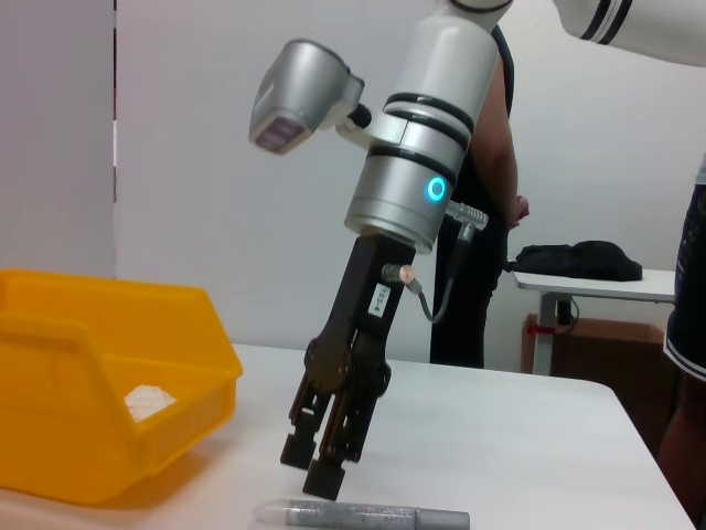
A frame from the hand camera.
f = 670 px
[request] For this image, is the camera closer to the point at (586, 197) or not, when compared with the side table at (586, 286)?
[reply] Nope.
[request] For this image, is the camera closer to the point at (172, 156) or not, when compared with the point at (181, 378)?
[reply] Nope.
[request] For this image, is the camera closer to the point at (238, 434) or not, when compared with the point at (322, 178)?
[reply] Yep.
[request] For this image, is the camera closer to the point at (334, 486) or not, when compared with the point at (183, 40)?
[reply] Yep.
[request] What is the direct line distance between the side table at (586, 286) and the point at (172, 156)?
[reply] 54 inches.
